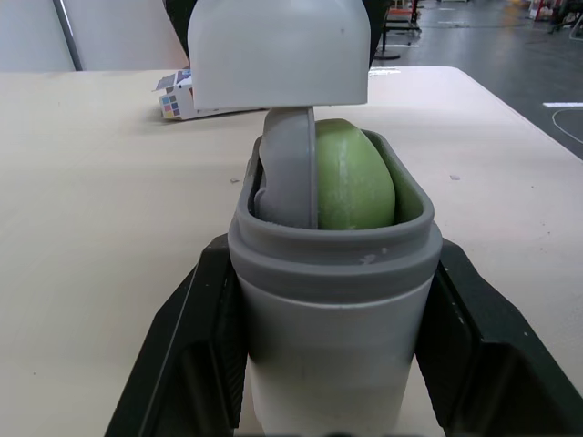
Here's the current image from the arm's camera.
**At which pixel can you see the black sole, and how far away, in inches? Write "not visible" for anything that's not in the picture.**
not visible

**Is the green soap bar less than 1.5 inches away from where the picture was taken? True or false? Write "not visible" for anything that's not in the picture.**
False.

